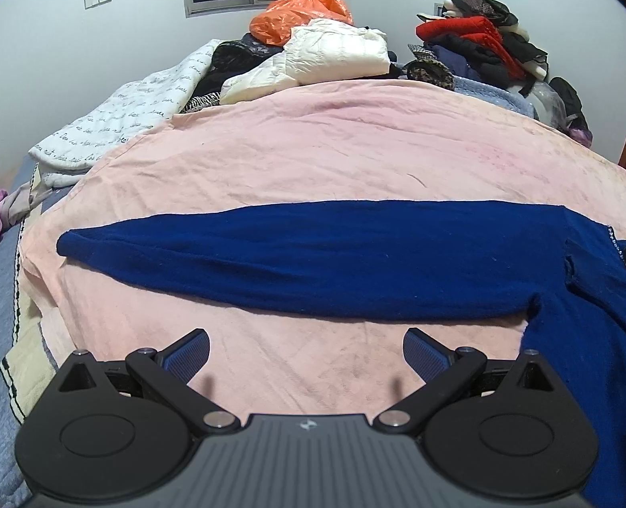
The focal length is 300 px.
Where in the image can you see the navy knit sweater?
(350, 257)

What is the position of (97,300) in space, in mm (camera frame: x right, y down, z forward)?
(-173, 37, 192)

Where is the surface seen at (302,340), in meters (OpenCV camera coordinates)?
(-0.006, 0.054, 0.181)

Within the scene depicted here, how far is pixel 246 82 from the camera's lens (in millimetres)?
659

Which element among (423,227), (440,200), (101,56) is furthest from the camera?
(101,56)

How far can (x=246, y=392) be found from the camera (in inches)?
6.12

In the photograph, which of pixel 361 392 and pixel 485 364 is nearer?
pixel 485 364

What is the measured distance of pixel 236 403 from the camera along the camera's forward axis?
15.0cm

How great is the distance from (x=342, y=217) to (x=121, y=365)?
0.214 metres

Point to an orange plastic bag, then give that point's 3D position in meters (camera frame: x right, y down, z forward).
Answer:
[294, 14], at (-0.058, -0.819, 0.772)

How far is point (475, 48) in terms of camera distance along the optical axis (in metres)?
1.187

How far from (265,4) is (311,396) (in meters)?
2.567

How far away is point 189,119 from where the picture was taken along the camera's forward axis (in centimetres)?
52.2

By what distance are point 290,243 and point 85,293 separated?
183mm

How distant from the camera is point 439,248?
231 millimetres

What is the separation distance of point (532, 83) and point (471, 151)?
5.785ft

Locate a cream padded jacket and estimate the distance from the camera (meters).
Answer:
(334,54), 0.657 meters

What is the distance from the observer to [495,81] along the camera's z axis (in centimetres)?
126.3

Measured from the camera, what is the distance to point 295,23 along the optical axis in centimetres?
76.5

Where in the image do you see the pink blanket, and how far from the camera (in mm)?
(311, 153), 354 mm

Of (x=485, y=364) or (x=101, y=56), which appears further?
(x=101, y=56)
